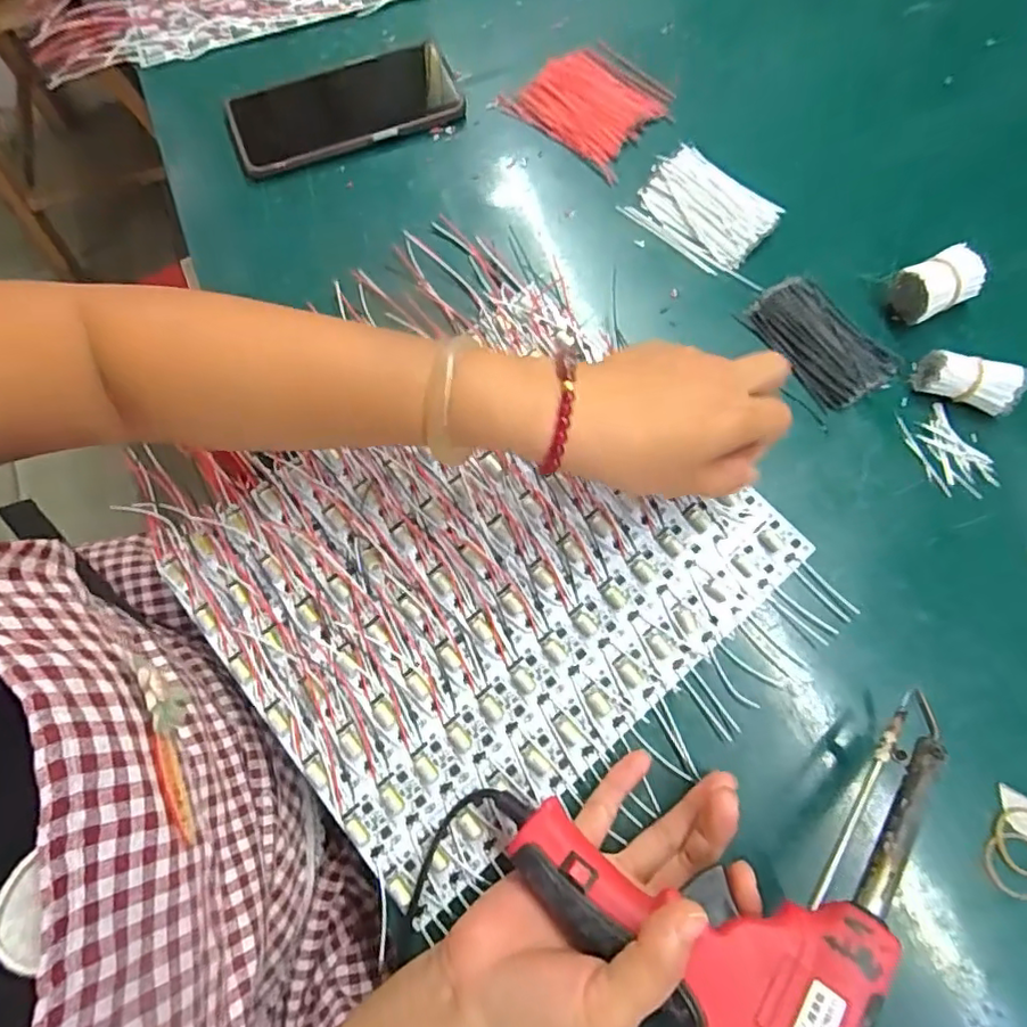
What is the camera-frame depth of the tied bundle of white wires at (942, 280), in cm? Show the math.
Edges: (886, 309), (984, 262)
Real size across the line of sight ≈ 6.8 cm
Apparent size = √((984 − 886)² + (309 − 262)²) = 109 px
Focal length ≈ 640 px
Depth = focal length × real size / apparent size = 640 × 6.8 / 109 = 39.9 cm
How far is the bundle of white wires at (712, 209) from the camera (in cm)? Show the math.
Edges: (636, 203), (761, 290)
Real size across the line of sight ≈ 10.3 cm
Apparent size = √((761 − 636)² + (290 − 203)²) = 152 px
Depth = focal length × real size / apparent size = 640 × 10.3 / 152 = 43.4 cm
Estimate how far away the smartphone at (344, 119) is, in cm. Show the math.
Edges: (233, 142), (454, 78)
Real size across the line of sight ≈ 17.0 cm
Apparent size = √((454 − 233)² + (142 − 78)²) = 230 px
Depth = focal length × real size / apparent size = 640 × 17.0 / 230 = 47.3 cm
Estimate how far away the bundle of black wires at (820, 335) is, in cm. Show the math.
Edges: (766, 289), (870, 393)
Real size across the line of sight ≈ 9.2 cm
Apparent size = √((870 − 766)² + (393 − 289)²) = 147 px
Depth = focal length × real size / apparent size = 640 × 9.2 / 147 = 40.1 cm
